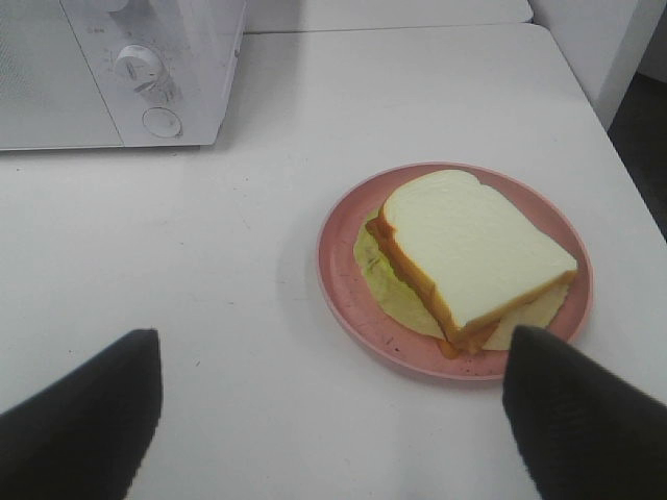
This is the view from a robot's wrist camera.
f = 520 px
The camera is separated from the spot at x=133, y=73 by 17 inches.
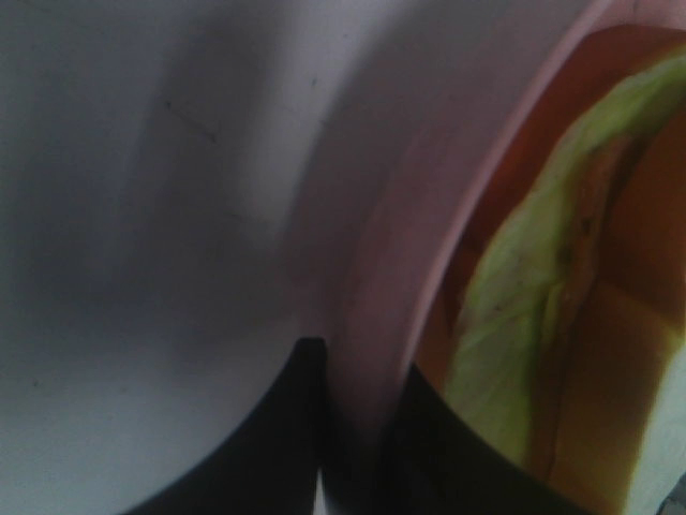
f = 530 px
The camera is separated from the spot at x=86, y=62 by 4 inches.
